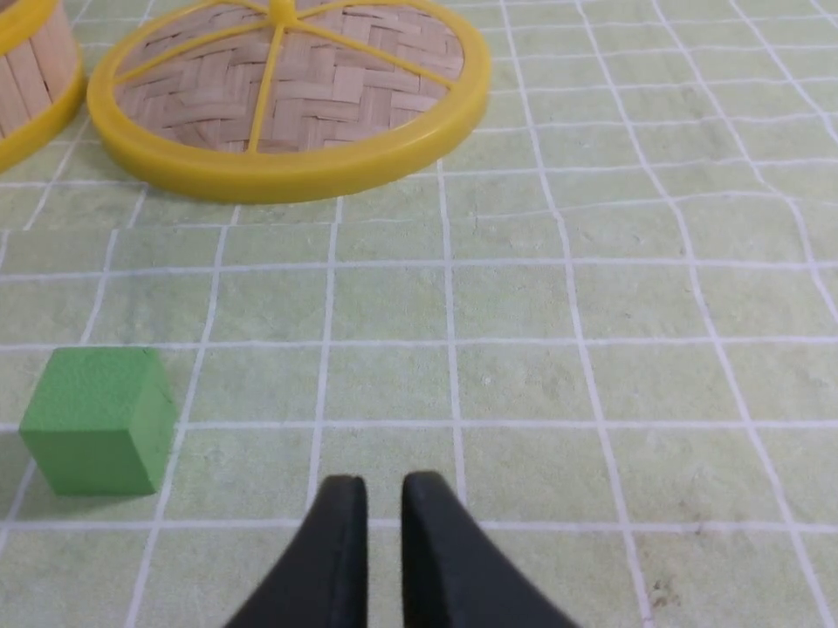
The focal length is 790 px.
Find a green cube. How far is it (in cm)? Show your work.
Location: (97, 420)
Edges: (22, 420), (176, 422)
Size in pixels = √((176 - 22)² + (422 - 420)²) = 154 px
Physical size ≈ 5.0 cm
Distance from the camera = focal length · physical size / size in pixels = 790 · 5.0 / 154 = 25.6 cm
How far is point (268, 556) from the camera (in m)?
0.23
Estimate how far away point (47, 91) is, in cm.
41.6
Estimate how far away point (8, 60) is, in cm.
38.7
